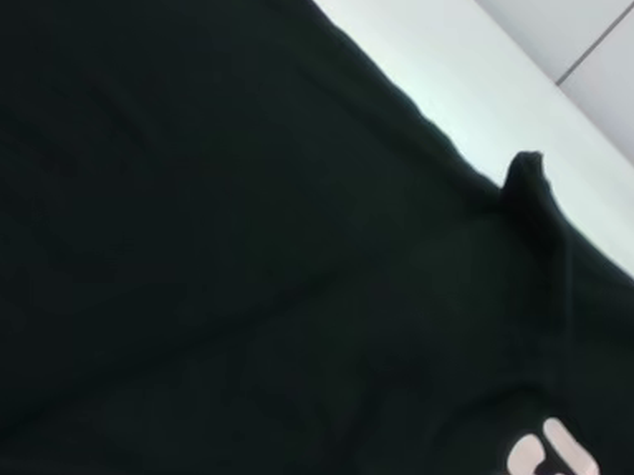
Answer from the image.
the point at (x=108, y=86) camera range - 42.7cm
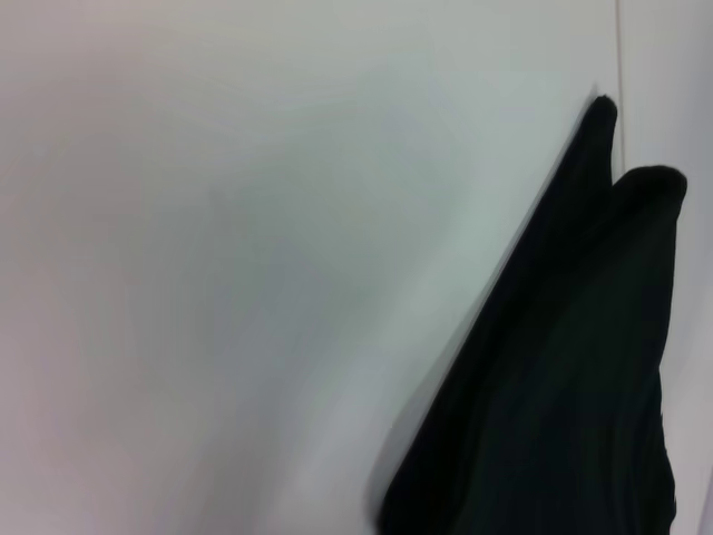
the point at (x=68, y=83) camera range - 9.4cm
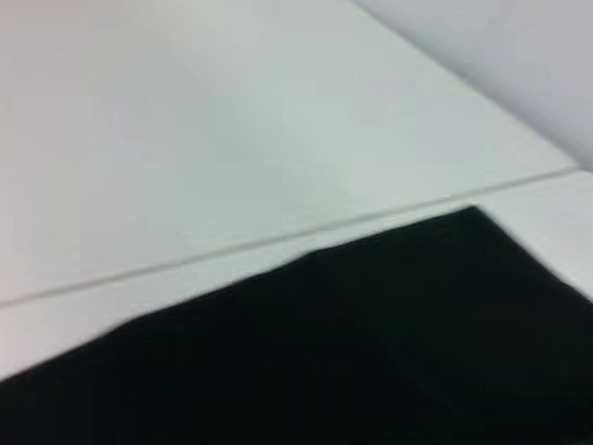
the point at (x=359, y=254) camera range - 48.2cm
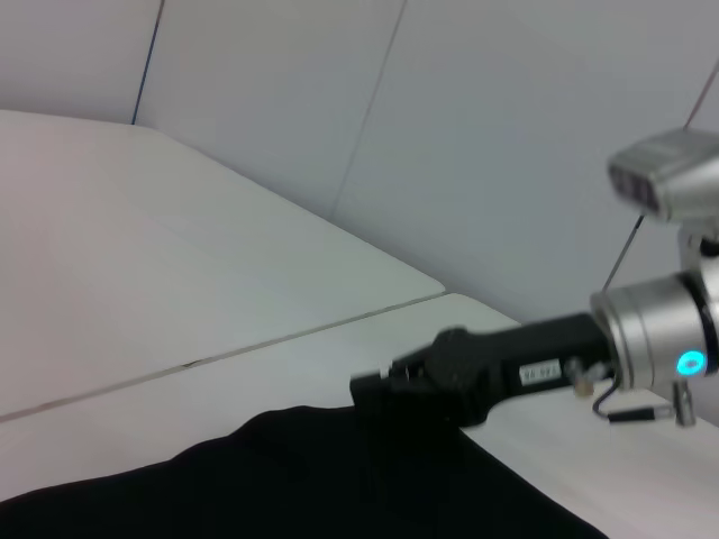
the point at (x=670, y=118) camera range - 76.6cm
